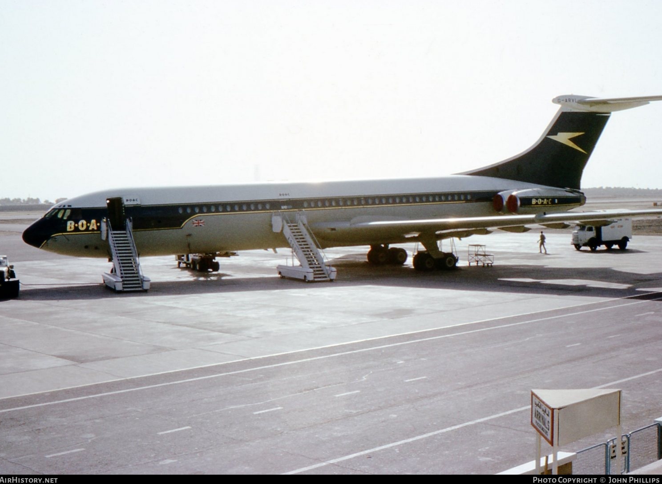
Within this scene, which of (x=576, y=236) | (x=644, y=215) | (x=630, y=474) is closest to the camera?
(x=630, y=474)

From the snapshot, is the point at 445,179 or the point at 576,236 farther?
the point at 576,236

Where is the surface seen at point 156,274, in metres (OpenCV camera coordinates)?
(-9.27, 1.71, 38.89)

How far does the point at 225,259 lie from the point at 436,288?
20.5 meters

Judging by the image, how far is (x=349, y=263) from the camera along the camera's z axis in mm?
43220

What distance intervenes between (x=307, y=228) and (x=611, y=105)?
669 inches

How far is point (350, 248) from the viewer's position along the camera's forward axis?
186 feet

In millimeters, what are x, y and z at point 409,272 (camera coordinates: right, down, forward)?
(4075, 1559, 38036)

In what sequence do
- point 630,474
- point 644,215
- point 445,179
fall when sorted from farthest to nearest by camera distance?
point 445,179
point 644,215
point 630,474

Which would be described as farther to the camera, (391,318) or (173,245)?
(173,245)

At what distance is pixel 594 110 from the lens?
127ft

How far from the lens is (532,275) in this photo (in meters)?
35.4

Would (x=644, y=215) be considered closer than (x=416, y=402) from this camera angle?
No

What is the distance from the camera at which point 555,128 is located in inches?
1573

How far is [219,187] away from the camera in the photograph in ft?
115

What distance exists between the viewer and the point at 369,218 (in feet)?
124

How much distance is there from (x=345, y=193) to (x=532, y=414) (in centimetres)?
2944

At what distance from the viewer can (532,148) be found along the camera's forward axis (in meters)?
40.8

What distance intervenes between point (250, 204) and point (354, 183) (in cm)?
591

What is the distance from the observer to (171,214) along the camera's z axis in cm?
3365

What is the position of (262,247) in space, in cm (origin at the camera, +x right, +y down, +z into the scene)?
(-338, 28, 3631)

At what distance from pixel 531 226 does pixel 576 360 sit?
66.1 ft

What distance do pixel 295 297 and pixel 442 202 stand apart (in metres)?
13.9
